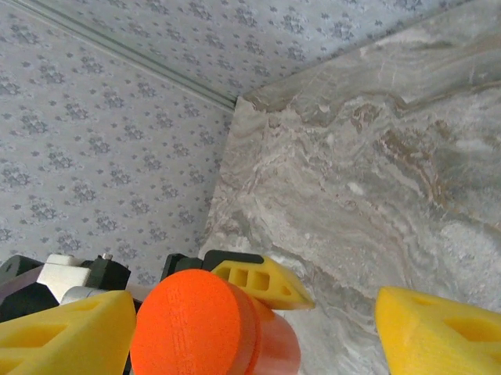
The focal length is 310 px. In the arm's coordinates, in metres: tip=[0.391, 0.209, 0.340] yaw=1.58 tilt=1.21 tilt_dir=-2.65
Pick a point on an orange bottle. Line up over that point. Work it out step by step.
Orange bottle: at (200, 327)
Where the gripper would land: right of the image
Offset right in the image ≈ -0.033 m
Offset up in the image ≈ -0.005 m
Image right, in the arm's axes = (cos(yaw), sin(yaw)) = (cos(1.58), sin(1.58)) = (-0.009, 1.000)
Image up, in the arm's axes = (-sin(yaw), cos(yaw)) = (-1.000, -0.009)
Move = offset right × image right + offset up × image up = -0.033 × (-0.009, 1.000) + (-0.005) × (-1.000, -0.009) = (0.005, -0.033) m
New position = tip + move = (0.391, 0.209) + (0.005, -0.033) = (0.396, 0.176) m
Distance to move = √(0.005² + (-0.033)²) = 0.033 m
Already lined up (within 0.02 m)? 0.033 ≥ 0.02, so no
